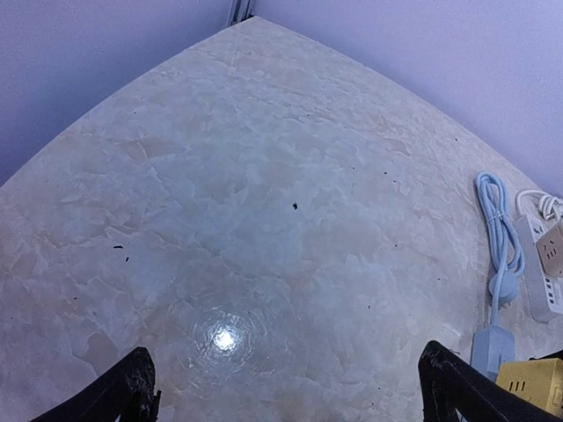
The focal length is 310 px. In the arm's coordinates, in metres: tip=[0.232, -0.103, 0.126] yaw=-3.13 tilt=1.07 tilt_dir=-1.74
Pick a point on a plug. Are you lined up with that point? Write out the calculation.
Plug: at (550, 243)
Spot straight below the gripper: (232, 380)
Offset right in the image ≈ 0.389 m
Offset up in the image ≈ 0.115 m
Image right, in the arm's axes = (cos(yaw), sin(yaw)) = (cos(-3.13), sin(-3.13)) = (-1.000, -0.012)
Image up, in the arm's axes = (-sin(yaw), cos(yaw)) = (0.012, -1.000)
Move = offset right · image right + offset up · image up = 0.389 · (-1.000, -0.012) + 0.115 · (0.012, -1.000) = (-0.388, -0.120) m
New position = tip + move = (0.232, -0.103) + (-0.388, -0.120) = (-0.156, -0.223) m
Distance to move = √((-0.388)² + (-0.120)²) = 0.406 m
Lined up (within 0.02 m)? 0.406 ≥ 0.02, so no
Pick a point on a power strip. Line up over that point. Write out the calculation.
Power strip: at (544, 289)
Spot straight below the gripper: (232, 380)
Offset right in the image ≈ 0.381 m
Offset up in the image ≈ 0.063 m
Image right, in the arm's axes = (cos(yaw), sin(yaw)) = (cos(-3.13), sin(-3.13)) = (-1.000, -0.012)
Image up, in the arm's axes = (-sin(yaw), cos(yaw)) = (0.012, -1.000)
Move = offset right · image right + offset up · image up = 0.381 · (-1.000, -0.012) + 0.063 · (0.012, -1.000) = (-0.380, -0.068) m
New position = tip + move = (0.232, -0.103) + (-0.380, -0.068) = (-0.148, -0.171) m
Distance to move = √((-0.380)² + (-0.068)²) = 0.386 m
Already lined up (within 0.02 m)? 0.386 ≥ 0.02, so no
